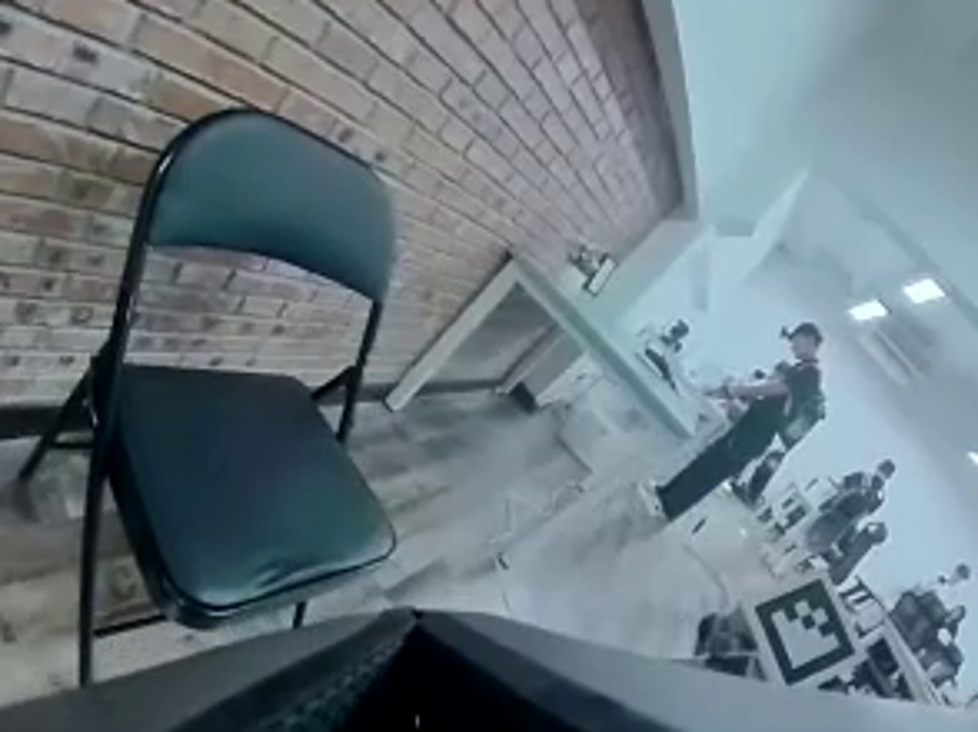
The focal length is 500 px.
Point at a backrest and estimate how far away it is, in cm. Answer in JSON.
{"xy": [244, 181], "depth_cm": 57.6}
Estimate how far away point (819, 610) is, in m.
0.240
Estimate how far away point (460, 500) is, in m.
1.765
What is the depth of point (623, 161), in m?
1.626
